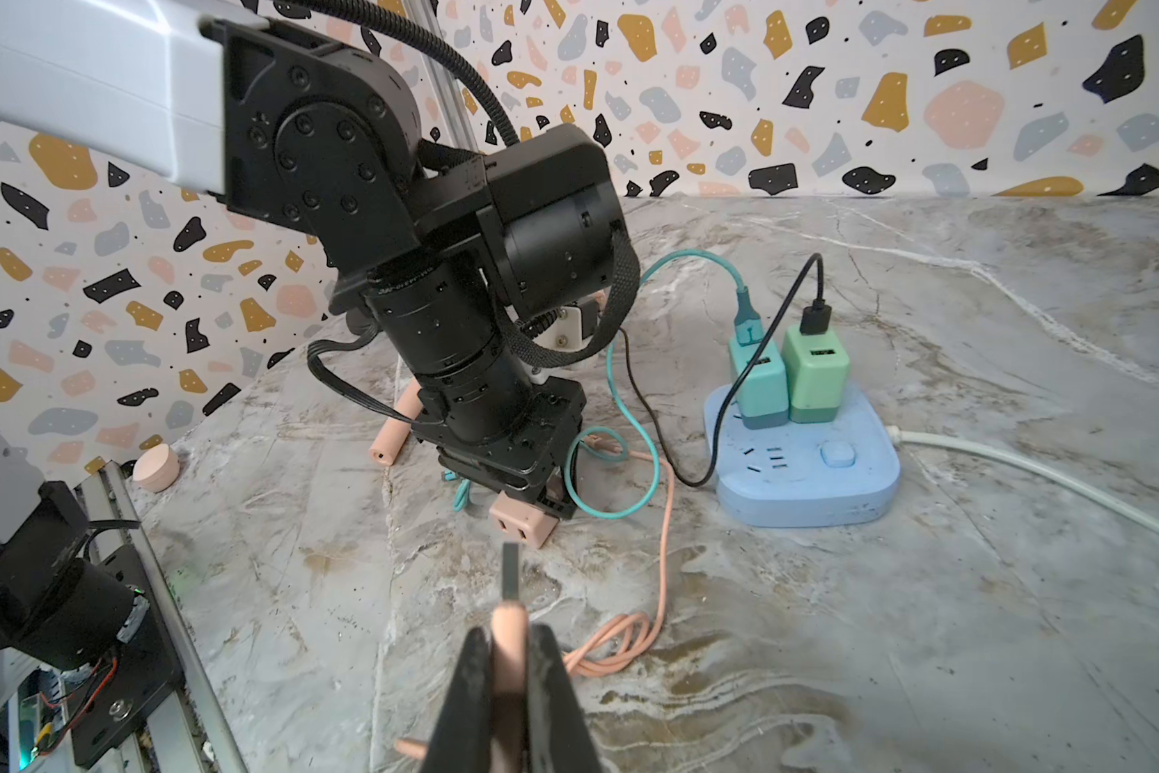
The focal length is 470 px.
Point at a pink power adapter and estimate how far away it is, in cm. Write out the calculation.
Pixel: (522, 525)
Edges: (491, 505), (550, 536)
Size in pixels = √((550 - 491)² + (536 - 505)²) = 67 px
Physical size ≈ 4.6 cm
Depth = focal length × physical size / size in pixels = 470 × 4.6 / 67 = 32.3 cm
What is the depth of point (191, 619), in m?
0.382
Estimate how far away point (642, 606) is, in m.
0.278
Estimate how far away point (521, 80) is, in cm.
74.1
